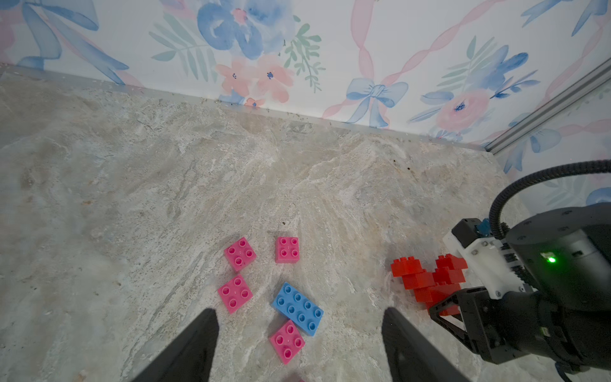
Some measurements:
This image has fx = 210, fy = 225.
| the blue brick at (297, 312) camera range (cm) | 27.3 |
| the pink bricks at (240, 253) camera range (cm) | 28.5 |
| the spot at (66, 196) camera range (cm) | 27.5 |
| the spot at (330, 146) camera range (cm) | 46.1 |
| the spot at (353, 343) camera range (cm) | 29.2 |
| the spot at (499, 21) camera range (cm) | 39.3 |
